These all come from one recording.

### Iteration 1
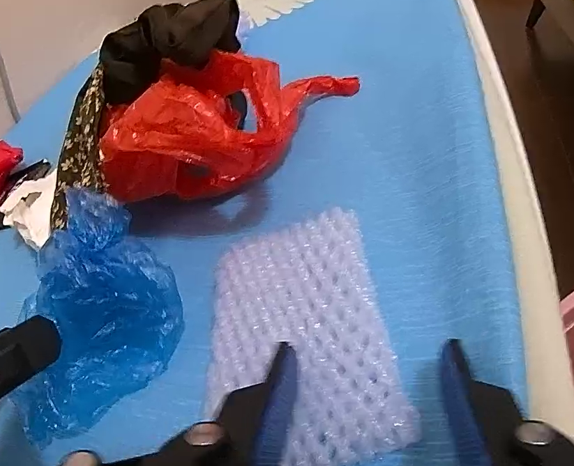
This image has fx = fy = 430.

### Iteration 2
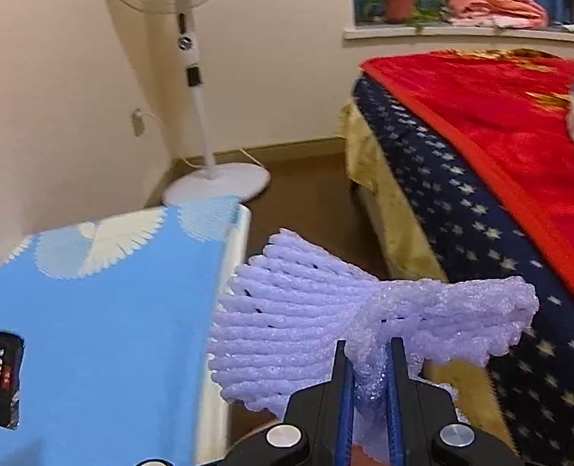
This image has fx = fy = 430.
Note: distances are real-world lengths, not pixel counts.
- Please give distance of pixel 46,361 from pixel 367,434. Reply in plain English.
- The real-world distance between pixel 46,361 and pixel 367,434 is approximately 0.451 meters.
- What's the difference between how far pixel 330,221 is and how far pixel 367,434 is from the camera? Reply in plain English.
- Subtracting the depth of pixel 367,434 from that of pixel 330,221 gives 1.185 meters.
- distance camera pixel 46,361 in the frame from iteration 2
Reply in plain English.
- Looking through the camera, pixel 46,361 in the frame from iteration 2 is about 0.441 meters away.
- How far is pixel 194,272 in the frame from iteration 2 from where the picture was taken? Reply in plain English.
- The camera sees pixel 194,272 in the frame from iteration 2 at a depth of 0.536 meters.
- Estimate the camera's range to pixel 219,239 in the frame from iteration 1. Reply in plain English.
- The depth of pixel 219,239 in the frame from iteration 1 is 0.191 meters.
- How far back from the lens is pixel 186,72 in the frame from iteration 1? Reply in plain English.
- The z-distance from the camera to pixel 186,72 in the frame from iteration 1 is 0.176 meters.
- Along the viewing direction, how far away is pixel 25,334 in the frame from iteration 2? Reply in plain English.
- Seen from the camera, pixel 25,334 in the frame from iteration 2 lies at a depth of 0.492 meters.
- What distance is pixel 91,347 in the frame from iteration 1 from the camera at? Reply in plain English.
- The estimated depth of pixel 91,347 in the frame from iteration 1 from the camera is 0.151 meters.
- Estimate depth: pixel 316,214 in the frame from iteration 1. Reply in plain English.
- Pixel 316,214 in the frame from iteration 1 lies at roughly 0.183 meters from the camera.
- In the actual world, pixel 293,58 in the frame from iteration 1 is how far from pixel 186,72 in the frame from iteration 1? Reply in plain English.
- The Euclidean distance from pixel 293,58 in the frame from iteration 1 to pixel 186,72 in the frame from iteration 1 measures 0.147 meters.
